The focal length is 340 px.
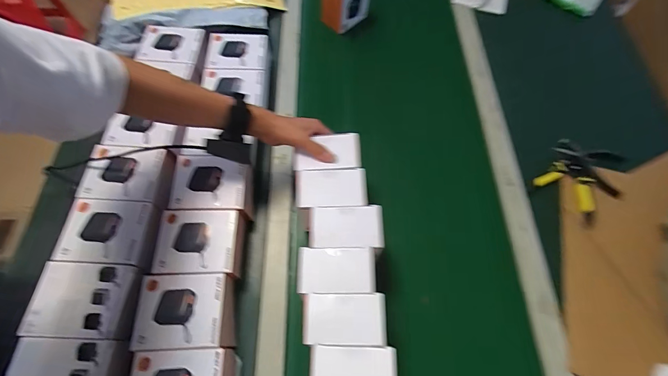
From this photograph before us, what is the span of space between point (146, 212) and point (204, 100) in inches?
7.93

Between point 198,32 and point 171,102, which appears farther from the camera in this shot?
point 198,32

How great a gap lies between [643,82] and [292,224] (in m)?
0.958

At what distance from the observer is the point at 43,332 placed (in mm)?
435

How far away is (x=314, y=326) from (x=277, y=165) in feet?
1.037

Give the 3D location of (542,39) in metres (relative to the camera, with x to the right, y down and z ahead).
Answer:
(0.540, -0.386, 0.873)

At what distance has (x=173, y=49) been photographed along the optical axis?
654 millimetres

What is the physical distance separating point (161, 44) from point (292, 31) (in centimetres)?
28.5

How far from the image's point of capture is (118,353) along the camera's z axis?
0.435 metres

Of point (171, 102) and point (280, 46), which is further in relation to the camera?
point (280, 46)

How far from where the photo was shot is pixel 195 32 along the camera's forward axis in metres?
0.681

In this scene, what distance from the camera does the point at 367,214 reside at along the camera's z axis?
1.579 ft

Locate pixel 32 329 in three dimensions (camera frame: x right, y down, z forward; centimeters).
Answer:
(-38.9, 18.3, 43.6)

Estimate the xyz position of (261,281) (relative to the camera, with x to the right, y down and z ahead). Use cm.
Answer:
(-11.9, 15.4, 55.4)

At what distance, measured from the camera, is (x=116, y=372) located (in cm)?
42.6

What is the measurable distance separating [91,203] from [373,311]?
449 millimetres

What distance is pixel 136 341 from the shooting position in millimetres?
441

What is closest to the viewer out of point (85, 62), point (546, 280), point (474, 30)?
point (85, 62)

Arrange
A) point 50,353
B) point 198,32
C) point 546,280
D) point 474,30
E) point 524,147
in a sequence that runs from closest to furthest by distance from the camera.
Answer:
point 50,353, point 546,280, point 198,32, point 474,30, point 524,147

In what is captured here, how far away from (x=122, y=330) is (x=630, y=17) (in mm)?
1425

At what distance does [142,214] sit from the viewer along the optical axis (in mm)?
514

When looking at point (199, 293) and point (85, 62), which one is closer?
point (85, 62)

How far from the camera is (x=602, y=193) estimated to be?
618 mm
